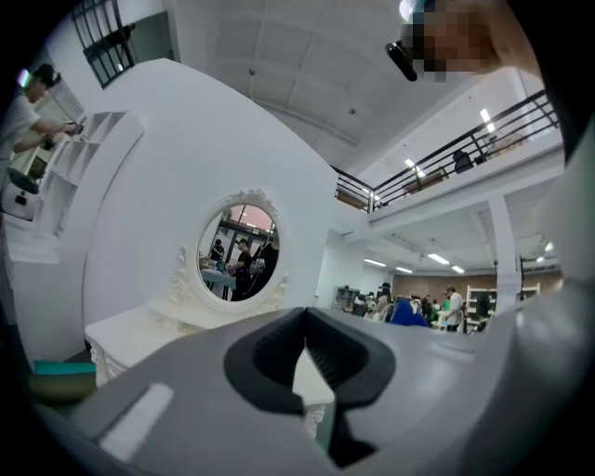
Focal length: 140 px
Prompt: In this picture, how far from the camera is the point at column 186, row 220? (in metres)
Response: 0.656 metres

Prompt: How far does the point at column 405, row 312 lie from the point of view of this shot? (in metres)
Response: 0.149 metres

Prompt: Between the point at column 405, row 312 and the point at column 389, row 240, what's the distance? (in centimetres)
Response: 373.2 centimetres

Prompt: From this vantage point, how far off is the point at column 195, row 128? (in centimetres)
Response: 74.4 centimetres

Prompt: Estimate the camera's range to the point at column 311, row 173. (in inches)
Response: 38.5 inches

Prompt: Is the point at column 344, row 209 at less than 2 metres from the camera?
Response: no

